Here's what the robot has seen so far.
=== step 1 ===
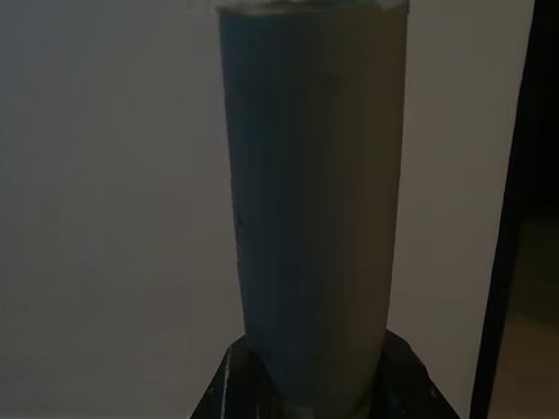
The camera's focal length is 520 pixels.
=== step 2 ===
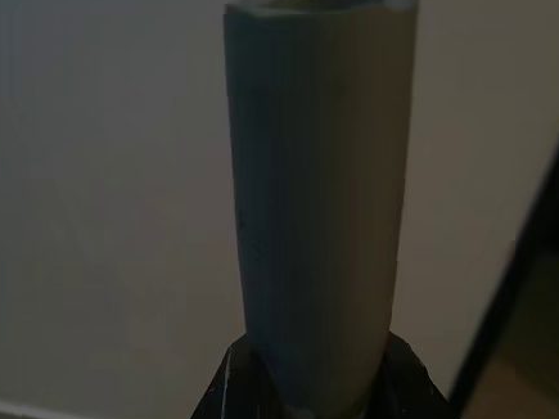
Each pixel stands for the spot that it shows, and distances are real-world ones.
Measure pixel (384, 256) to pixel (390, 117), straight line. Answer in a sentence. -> They're about 19 mm apart.
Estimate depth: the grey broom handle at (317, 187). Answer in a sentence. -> I'd say 65 mm.
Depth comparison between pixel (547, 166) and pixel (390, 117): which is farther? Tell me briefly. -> Looks like pixel (547, 166).
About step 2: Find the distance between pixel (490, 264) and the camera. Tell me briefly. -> Approximately 631 mm.
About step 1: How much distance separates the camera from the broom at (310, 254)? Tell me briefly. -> 69 mm or so.
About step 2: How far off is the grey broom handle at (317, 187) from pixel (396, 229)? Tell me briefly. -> About 16 mm apart.
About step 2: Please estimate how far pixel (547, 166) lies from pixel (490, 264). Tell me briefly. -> Around 130 mm.
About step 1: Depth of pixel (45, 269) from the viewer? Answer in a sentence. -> It's roughly 803 mm from the lens.
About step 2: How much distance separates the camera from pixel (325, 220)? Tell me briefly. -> Looks like 66 mm.
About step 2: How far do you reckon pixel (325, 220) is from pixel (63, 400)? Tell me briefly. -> Around 823 mm.
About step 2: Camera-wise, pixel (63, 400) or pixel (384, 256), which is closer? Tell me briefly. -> Pixel (384, 256), I think.
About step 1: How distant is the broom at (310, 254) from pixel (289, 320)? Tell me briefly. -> Just about 12 mm.
